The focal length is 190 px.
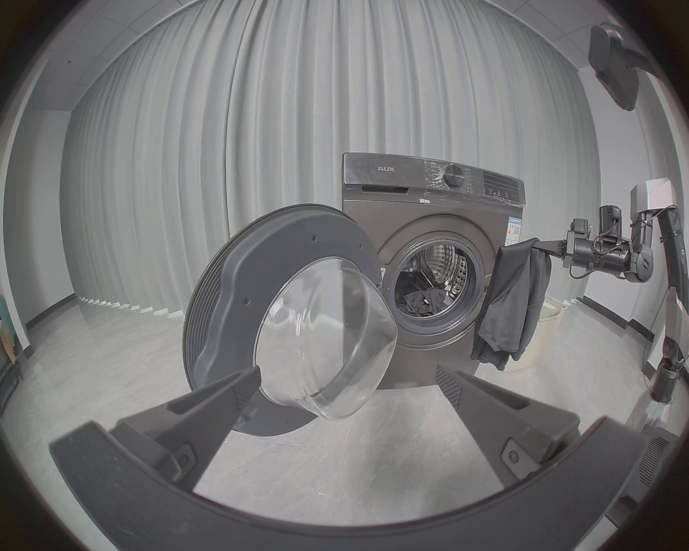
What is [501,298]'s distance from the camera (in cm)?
35.3

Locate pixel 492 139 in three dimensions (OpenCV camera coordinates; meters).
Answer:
(0.933, -0.856, 0.803)

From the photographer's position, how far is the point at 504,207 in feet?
1.462

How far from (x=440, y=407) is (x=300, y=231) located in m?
0.824

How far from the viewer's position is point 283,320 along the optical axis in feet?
0.776

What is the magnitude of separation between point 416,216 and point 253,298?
1.466ft

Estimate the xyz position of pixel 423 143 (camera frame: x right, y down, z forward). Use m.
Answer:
(0.452, -0.749, 0.872)

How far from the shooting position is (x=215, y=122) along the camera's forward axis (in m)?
0.732

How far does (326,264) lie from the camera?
0.295 metres

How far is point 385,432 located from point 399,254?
61.8 centimetres

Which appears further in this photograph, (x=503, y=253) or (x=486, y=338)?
(x=486, y=338)

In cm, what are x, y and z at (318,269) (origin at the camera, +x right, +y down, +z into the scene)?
(-3.8, -0.8, 28.2)

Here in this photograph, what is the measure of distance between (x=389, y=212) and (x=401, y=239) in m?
0.083

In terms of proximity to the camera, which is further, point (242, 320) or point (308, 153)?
point (308, 153)

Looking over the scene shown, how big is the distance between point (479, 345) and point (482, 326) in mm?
57

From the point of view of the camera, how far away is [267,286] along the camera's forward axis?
219 mm

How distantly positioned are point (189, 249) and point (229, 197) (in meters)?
0.466

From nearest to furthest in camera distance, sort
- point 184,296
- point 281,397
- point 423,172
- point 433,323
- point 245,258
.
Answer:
point 245,258, point 281,397, point 423,172, point 433,323, point 184,296

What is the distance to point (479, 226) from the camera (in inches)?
18.63

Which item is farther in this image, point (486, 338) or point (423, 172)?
point (423, 172)

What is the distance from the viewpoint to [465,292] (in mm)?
604

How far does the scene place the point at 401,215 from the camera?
0.474 meters

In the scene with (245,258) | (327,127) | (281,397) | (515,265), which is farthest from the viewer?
(327,127)
